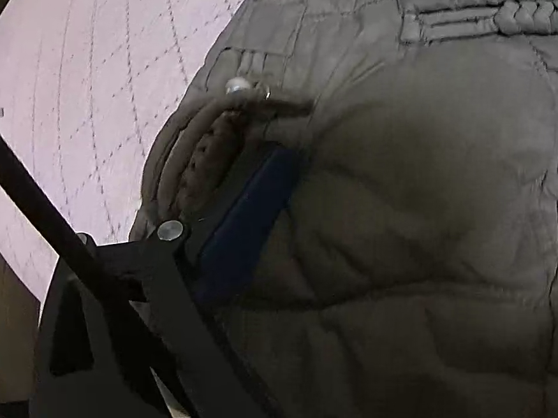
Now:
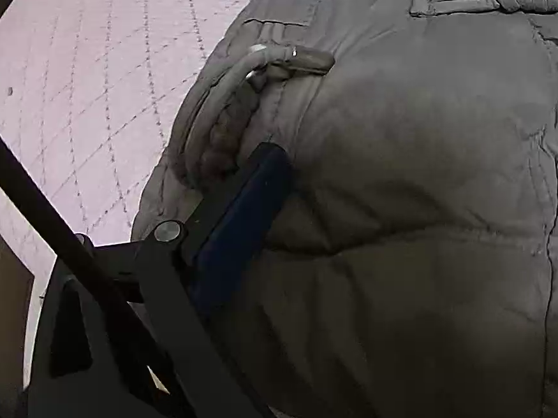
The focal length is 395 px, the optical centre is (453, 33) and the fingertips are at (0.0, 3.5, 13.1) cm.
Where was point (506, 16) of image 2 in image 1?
[505, 41]
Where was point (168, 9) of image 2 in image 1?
[149, 25]
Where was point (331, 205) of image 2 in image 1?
[320, 255]
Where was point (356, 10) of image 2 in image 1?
[341, 37]
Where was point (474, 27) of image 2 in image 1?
[470, 56]
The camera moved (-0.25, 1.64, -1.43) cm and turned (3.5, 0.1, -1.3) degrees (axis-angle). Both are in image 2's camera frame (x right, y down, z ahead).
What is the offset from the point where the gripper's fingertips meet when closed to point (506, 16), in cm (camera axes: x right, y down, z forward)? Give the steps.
Same point in image 1: (505, 41)
Lens distortion: small
With the camera's turn undone = (505, 41) rotated by (-3.5, -0.1, 1.3) degrees = (504, 66)
Shift in y = 66 - 16 = 50 px
Pixels from centre = 66 - 33 = 33 px
Depth = (focal length · move down - pixels from centre · move ahead) / shift = (395 · 1.64 - 33 · (-1.43)) / 50 = (647.8 - (-47.19)) / 50 = 694.99 / 50 = 13.9 cm
Right of the camera = (x - centre x) · depth / focal length = (506 - 453) · 13.9 / 395 = 1.9 cm
Down from the camera = (y - centre y) · depth / focal length = (16 - 33) · 13.9 / 395 = -0.6 cm
Offset = (right, down, depth) - fingertips = (1.9, -0.6, 13.9) - (0.0, 3.5, 13.1) = (1.9, -4.1, 0.8) cm
Would closing now pinch that exact spot? no
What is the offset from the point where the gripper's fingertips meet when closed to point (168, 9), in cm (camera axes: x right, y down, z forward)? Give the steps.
Same point in image 1: (149, 25)
Lens distortion: noticeable, but triangulation still works here
With the camera's turn undone = (149, 25) rotated by (-3.5, -0.1, 1.3) degrees = (148, 42)
Shift in y = 42 - 9 = 33 px
Pixels from centre = 42 - 33 = 9 px
Depth = (focal length · move down - pixels from centre · move ahead) / shift = (395 · 1.64 - 9 · (-1.43)) / 33 = (647.8 - (-12.87)) / 33 = 660.67 / 33 = 20.0 cm
Right of the camera ≈ -18.0 cm
Down from the camera ≈ -1.5 cm
Offset = (right, down, depth) - fingertips = (-18.0, -1.5, 20.0) - (0.0, 3.5, 13.1) = (-18.0, -5.0, 6.9) cm
Would closing now pinch that exact spot? no
